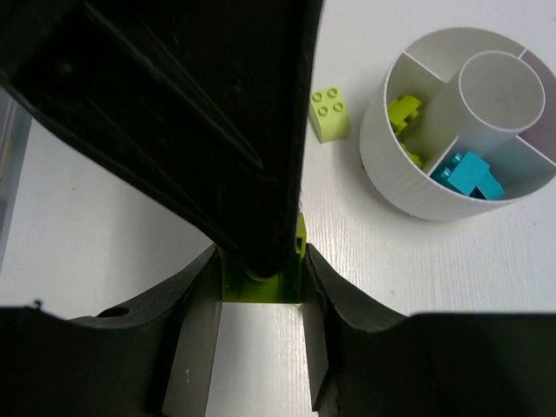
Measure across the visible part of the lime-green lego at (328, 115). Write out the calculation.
Actual size ~ 4.9 cm
Endpoints: (322, 91), (335, 139)
Apparent size = sqrt((335 - 322)**2 + (139 - 91)**2) = 50 px
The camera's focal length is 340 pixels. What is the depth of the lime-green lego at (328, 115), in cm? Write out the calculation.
Depth = focal length * actual size / apparent size = 340 * 4.9 / 50 = 33.3 cm
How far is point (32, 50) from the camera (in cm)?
6.1
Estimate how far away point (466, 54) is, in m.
0.292
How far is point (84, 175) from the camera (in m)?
0.320
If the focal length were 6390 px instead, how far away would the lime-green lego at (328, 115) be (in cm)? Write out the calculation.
Depth = focal length * actual size / apparent size = 6390 * 4.9 / 50 = 626.2 cm
